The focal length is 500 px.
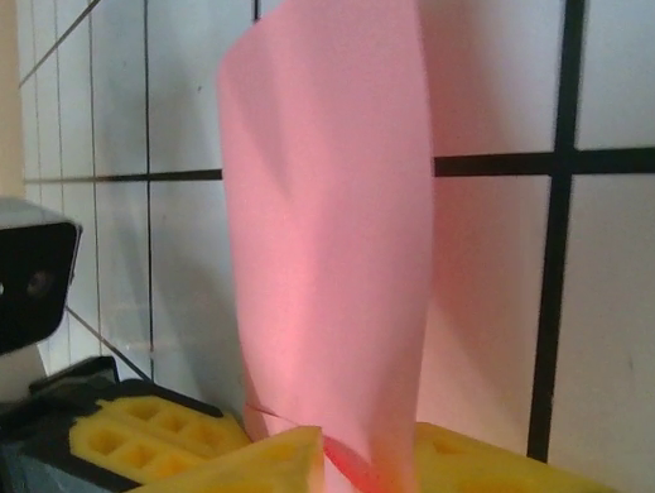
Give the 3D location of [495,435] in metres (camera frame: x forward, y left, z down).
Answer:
(0.091, -0.032, 0.035)

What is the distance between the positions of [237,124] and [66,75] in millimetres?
273

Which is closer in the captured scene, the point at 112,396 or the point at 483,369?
the point at 483,369

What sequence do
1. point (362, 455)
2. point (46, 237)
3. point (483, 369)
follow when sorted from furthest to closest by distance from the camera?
1. point (46, 237)
2. point (362, 455)
3. point (483, 369)

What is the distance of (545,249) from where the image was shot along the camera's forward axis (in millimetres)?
82

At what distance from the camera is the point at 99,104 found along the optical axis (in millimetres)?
299

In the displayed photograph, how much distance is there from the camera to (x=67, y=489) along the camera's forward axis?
0.128 metres

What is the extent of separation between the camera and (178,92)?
0.668 ft

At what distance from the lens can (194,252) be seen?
0.648 feet

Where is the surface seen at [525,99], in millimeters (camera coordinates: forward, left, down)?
(84, -34, -25)

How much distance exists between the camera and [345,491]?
125 mm

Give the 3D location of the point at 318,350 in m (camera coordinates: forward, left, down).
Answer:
(0.132, 0.002, 0.028)

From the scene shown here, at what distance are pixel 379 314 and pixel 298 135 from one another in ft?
0.170

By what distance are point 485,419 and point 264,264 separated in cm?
8.0

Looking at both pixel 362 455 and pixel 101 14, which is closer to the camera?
pixel 362 455

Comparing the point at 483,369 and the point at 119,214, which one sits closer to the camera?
the point at 483,369

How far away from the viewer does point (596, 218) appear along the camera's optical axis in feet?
0.246

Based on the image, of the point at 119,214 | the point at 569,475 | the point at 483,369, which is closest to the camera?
the point at 569,475

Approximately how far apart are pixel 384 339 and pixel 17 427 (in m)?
0.116

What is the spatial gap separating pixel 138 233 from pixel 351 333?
0.168m

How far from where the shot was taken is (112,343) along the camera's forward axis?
0.985 feet

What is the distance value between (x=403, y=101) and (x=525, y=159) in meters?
0.030

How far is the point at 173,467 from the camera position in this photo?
139mm
